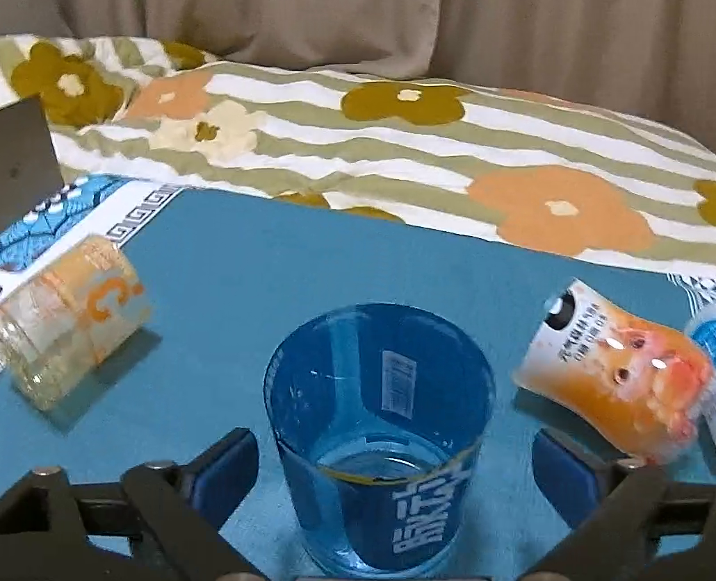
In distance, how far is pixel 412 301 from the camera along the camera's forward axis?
302 mm

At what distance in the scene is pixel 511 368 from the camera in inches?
10.20

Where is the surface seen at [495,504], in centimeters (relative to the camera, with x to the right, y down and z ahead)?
(5.7, 9.0, 19.9)

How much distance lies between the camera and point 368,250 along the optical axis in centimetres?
34.7

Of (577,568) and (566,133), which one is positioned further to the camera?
(566,133)

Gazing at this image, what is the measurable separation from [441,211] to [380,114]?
1.204ft

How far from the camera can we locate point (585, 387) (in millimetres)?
201

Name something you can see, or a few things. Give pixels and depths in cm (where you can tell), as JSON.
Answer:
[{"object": "blue see-through cup", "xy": [380, 436]}, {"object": "orange bottle", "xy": [620, 366], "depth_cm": 19.2}]

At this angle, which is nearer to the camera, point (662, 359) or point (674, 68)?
point (662, 359)

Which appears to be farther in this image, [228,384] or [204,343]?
[204,343]

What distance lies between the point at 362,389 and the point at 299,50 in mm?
1412

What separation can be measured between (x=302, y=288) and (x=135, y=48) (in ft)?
4.619

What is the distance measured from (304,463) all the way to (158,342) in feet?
0.587

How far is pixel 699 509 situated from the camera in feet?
0.236

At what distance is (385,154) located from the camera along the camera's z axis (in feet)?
2.882

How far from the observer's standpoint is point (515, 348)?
0.892ft

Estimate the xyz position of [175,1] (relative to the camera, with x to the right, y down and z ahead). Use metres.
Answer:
(-0.573, -0.895, 1.351)

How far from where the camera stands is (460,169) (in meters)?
0.843
